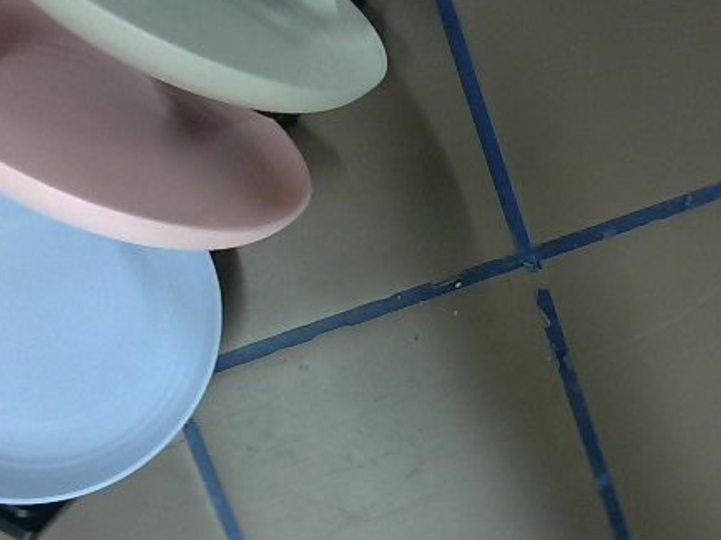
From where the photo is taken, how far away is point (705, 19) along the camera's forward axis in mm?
468

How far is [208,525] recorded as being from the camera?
0.50 m

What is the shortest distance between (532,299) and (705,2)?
0.21 meters

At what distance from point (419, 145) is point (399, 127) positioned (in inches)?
0.65

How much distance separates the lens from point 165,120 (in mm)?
441

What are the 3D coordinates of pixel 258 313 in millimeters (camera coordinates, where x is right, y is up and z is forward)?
(-64, -27, 490)

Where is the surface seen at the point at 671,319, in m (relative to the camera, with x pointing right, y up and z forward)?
(0.200, -0.032, 0.483)

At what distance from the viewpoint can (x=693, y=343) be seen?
48.4 cm

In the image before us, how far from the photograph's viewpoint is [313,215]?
48.3cm

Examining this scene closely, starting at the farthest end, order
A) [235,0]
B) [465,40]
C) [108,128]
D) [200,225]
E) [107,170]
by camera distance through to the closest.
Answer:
[465,40], [235,0], [108,128], [107,170], [200,225]

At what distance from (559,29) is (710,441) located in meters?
0.28

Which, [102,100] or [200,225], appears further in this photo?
[102,100]

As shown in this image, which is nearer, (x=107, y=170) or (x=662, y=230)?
(x=107, y=170)

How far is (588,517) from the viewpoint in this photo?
0.49m

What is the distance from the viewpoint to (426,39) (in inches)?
18.60

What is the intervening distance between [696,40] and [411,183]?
0.642 ft

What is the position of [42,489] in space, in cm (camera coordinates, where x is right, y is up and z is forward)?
(-17.6, -12.2, 43.1)

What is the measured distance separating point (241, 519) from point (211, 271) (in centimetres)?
16.9

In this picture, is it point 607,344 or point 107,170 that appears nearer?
point 107,170

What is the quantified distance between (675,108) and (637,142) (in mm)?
31

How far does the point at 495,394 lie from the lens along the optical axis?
489 millimetres

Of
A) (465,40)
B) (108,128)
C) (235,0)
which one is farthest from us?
(465,40)

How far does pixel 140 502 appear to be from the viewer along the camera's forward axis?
50.2 cm
